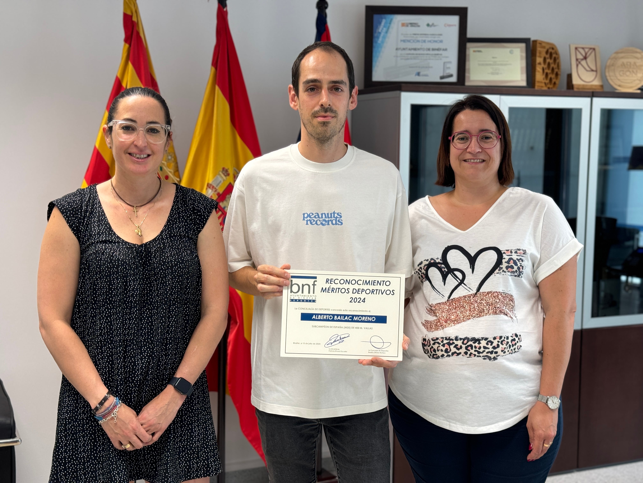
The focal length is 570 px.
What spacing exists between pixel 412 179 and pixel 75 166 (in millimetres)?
1546

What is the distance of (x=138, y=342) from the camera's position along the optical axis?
1486 millimetres

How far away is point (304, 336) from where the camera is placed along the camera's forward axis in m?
1.52

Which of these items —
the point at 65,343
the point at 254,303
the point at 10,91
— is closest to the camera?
the point at 65,343

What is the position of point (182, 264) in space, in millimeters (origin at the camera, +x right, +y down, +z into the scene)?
(-371, 60, 1517)

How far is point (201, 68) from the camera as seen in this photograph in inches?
107

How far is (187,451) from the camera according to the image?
1.54m

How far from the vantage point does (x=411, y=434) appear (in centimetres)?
171

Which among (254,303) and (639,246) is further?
(639,246)

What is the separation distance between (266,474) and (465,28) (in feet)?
8.05

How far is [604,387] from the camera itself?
9.81 ft

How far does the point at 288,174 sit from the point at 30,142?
4.85 ft

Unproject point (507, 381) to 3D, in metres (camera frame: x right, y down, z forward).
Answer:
(0.52, 0.39, 1.59)

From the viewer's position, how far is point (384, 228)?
1.63 m

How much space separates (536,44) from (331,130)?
180 cm

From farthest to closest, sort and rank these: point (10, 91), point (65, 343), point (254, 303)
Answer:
point (10, 91) > point (254, 303) > point (65, 343)

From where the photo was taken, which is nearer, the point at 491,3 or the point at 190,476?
the point at 190,476

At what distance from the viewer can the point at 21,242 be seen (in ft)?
8.26

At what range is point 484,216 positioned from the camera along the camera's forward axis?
166 centimetres

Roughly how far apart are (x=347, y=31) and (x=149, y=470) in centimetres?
227

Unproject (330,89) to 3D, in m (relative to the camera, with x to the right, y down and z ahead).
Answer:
(0.02, -0.43, 1.60)

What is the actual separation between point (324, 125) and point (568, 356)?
95cm
